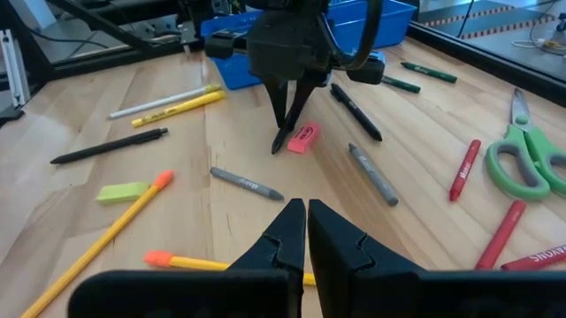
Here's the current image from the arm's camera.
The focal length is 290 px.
1. Distance of the spot at pixel 552,180 from the lens? Measure in meters.
0.227
2. Distance of the spot at pixel 502,44 from the lens? Measure in meters.
2.421
3. Distance of the spot at pixel 449,220 from the lens? Measure in meters.
0.220
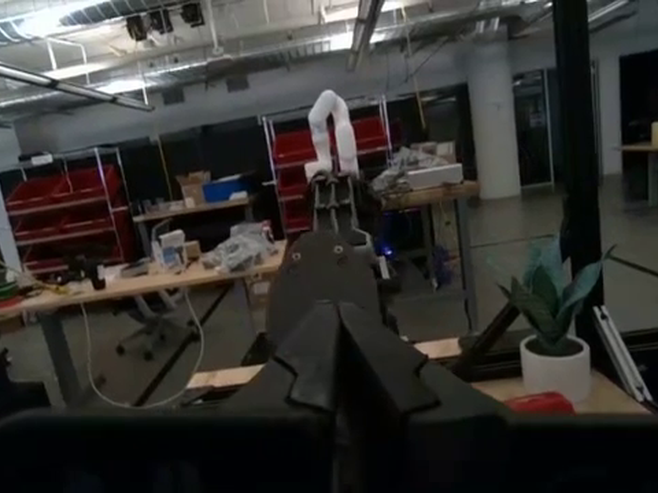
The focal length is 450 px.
4. Distance of the spot at pixel 244,59 from the lens? Measure in meters.
4.620
5. Distance of the spot at pixel 247,345 from the lens? Measure in meters.
3.095
6. Distance of the spot at pixel 440,229 from the lens? Measure in meters.
3.625
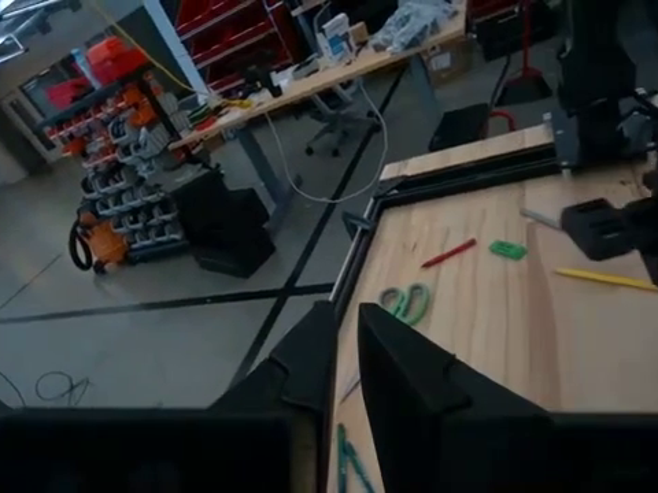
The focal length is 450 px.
7. Distance of the spot at pixel 66,281 from the lens? Measure in meters.
3.840
8. Distance of the spot at pixel 17,303 from the lens? Measure in meters.
3.888
9. Distance of the spot at pixel 240,263 from the lens? Measure in meters.
2.574
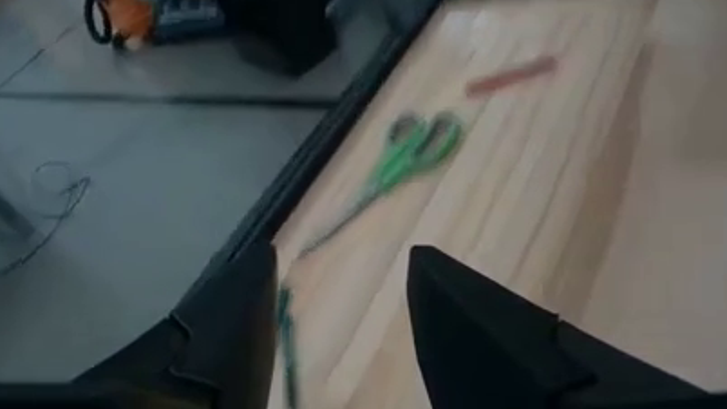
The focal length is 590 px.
10. Distance of the spot at pixel 18,270 from the lens? Measure in meters.
2.299
11. Distance of the spot at pixel 11,0 from the lens? Measure in meters.
5.001
12. Distance of the spot at pixel 56,353 from the lens? Measure in meters.
1.860
